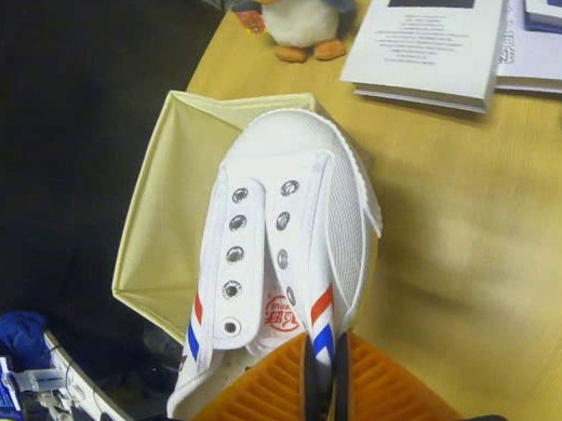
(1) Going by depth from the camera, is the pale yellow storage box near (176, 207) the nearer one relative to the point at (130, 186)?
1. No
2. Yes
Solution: 2
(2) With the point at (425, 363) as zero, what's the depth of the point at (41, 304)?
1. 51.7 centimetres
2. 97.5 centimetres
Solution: 1
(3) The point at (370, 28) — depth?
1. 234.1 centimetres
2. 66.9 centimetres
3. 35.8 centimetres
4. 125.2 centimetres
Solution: 3
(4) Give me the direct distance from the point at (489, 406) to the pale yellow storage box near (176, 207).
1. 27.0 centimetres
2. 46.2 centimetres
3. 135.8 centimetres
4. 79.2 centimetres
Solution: 2
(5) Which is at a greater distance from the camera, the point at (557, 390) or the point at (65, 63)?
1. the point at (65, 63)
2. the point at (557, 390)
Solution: 1
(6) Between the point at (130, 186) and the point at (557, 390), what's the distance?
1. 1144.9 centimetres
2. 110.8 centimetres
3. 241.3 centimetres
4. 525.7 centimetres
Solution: 2
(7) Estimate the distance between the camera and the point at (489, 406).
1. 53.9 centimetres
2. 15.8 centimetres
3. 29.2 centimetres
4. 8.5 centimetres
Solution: 3
